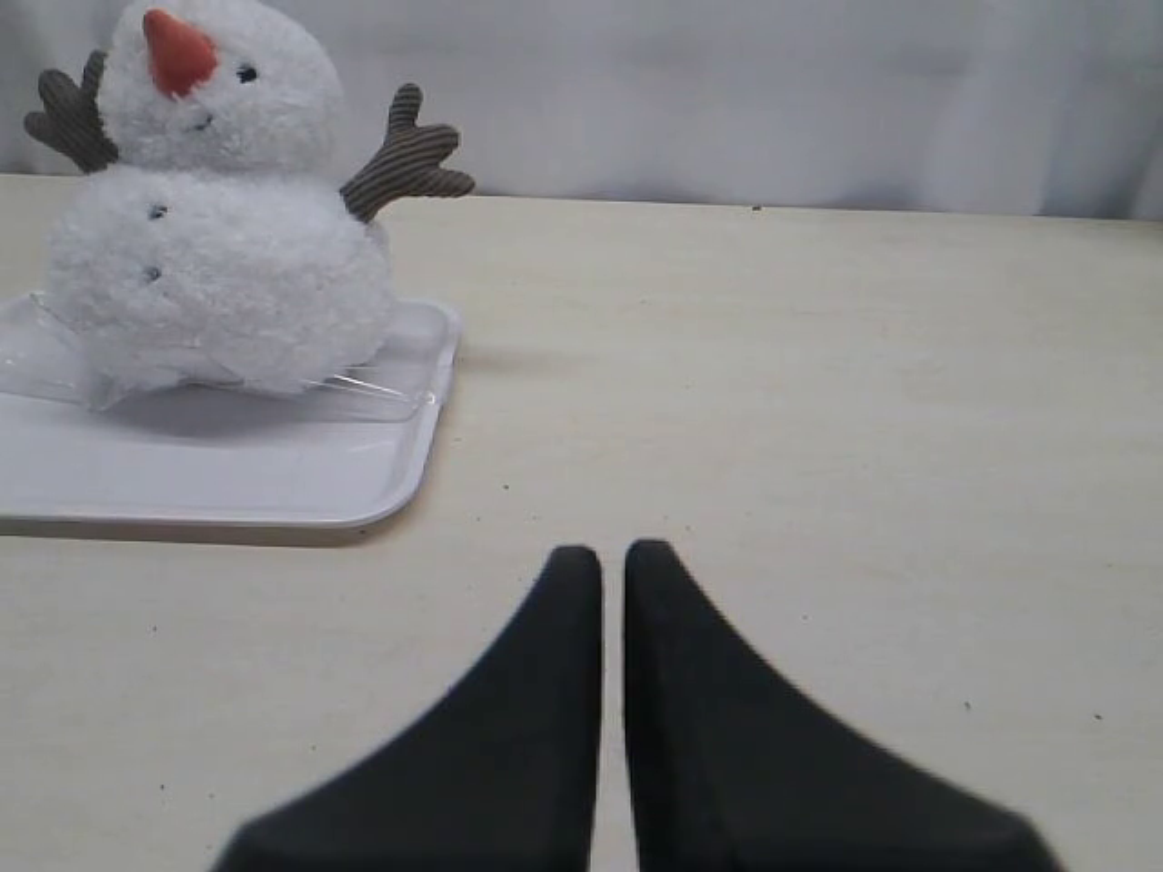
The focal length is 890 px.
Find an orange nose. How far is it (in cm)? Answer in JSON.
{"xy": [184, 62], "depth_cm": 38.3}
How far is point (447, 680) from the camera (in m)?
0.33
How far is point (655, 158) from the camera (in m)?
0.70
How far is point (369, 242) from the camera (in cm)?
44.1
